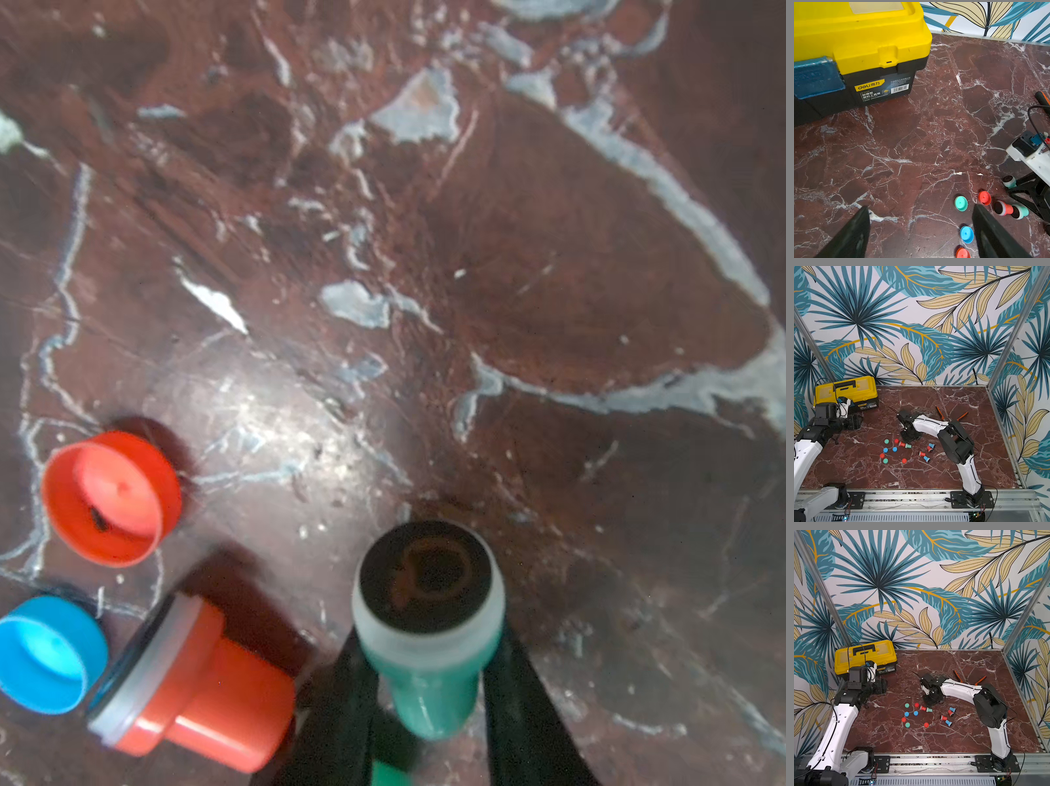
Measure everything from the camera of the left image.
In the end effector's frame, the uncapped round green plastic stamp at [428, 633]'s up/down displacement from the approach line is 1 inch up.
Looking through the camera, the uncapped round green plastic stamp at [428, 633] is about 3 inches away.
